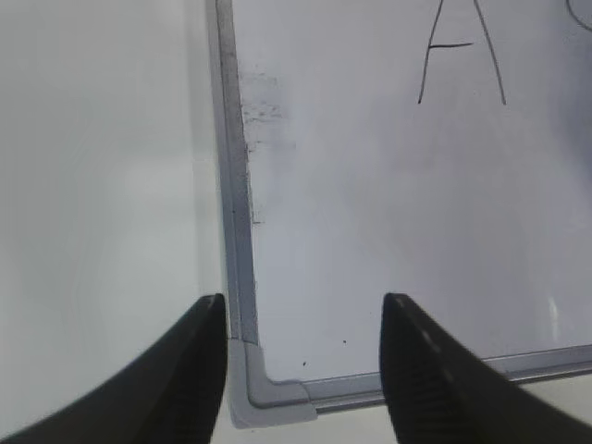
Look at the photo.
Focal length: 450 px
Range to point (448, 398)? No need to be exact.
About 7 cm from the camera.
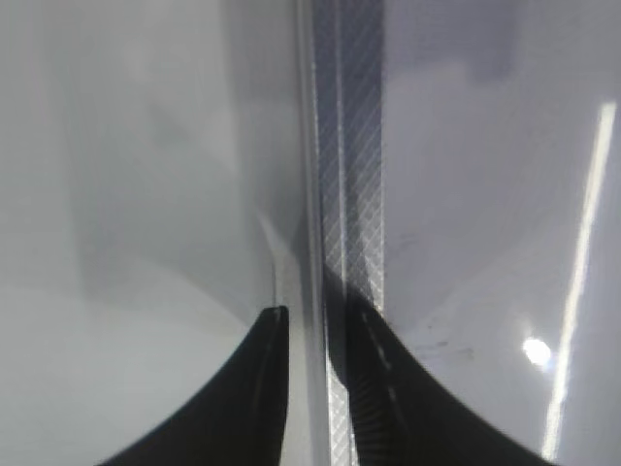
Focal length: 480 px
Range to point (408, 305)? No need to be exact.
About 13 cm from the camera.
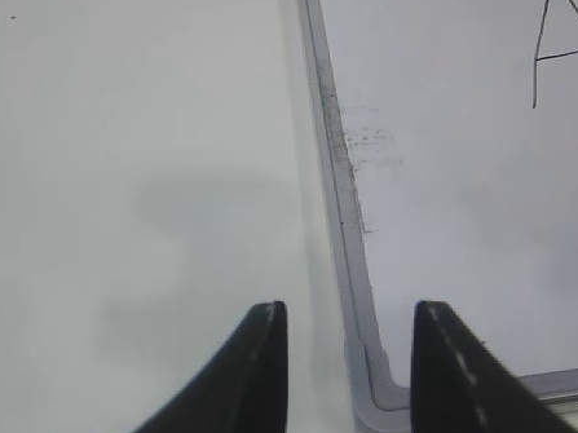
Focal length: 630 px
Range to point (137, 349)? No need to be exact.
About 35 cm from the camera.
